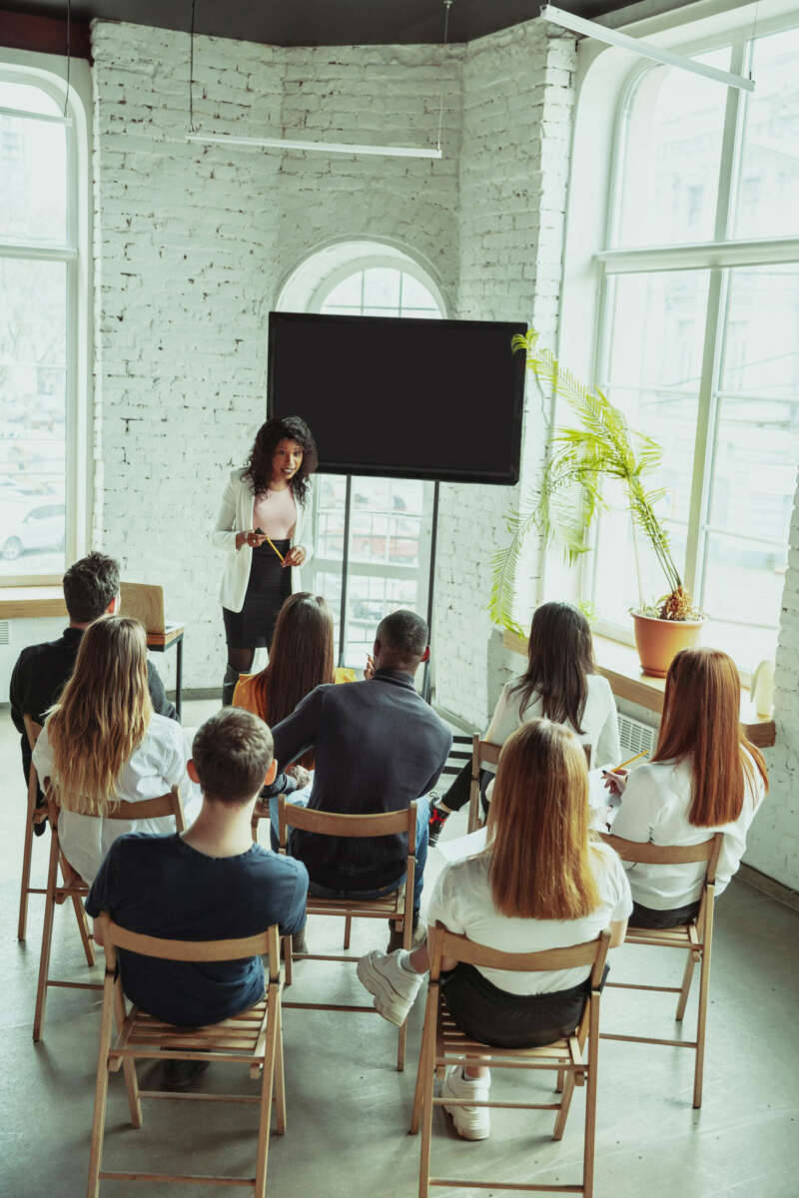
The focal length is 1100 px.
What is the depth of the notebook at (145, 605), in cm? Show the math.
Edge pixels: (121, 582), (175, 629)
Physical size ≈ 34.2 cm
Size in pixels = √((175 - 121)² + (629 - 582)²) = 72 px
Distance = focal length × physical size / size in pixels = 1100 × 34.2 / 72 = 522.5 cm
